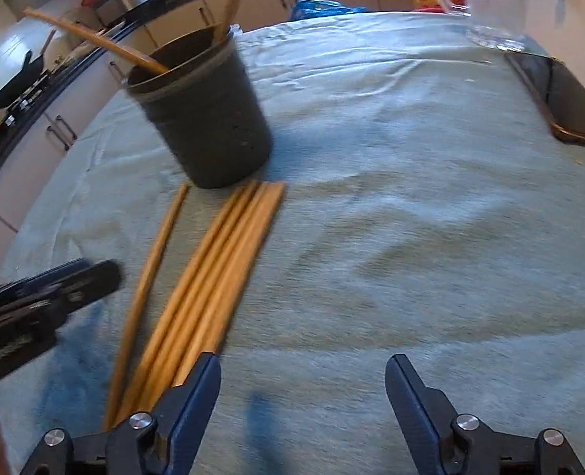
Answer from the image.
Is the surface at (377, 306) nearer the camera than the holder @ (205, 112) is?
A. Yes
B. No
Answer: A
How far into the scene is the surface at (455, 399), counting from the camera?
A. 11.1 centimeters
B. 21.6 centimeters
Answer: A
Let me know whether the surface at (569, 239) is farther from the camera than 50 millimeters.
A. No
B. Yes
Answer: B
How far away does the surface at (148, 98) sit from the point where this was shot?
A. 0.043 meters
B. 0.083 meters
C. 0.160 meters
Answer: C
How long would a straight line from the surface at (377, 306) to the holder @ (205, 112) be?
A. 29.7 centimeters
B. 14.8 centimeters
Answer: B
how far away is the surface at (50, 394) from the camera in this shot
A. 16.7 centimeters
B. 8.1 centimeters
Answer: A
